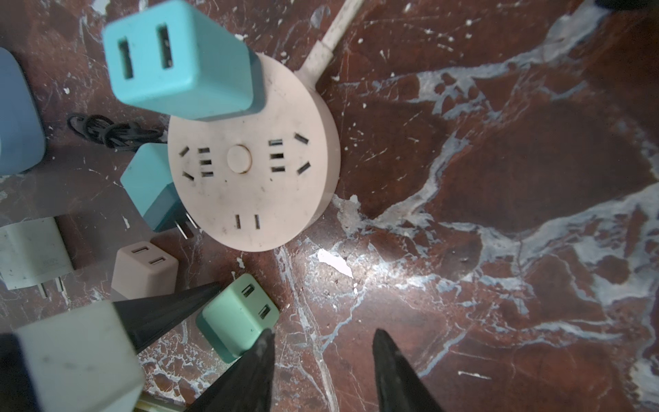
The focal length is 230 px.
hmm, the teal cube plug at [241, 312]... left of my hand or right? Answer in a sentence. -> In this image, the teal cube plug at [241, 312] sits on the gripper's left.
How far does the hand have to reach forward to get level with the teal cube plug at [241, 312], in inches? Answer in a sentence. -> The forward distance from the fingertips along the tool axis to the teal cube plug at [241, 312] is 1.8 inches.
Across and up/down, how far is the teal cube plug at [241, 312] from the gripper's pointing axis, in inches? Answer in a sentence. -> To center the teal cube plug at [241, 312] on the tool axis, the gripper moves 2.1 inches to the left and 1.5 inches down.
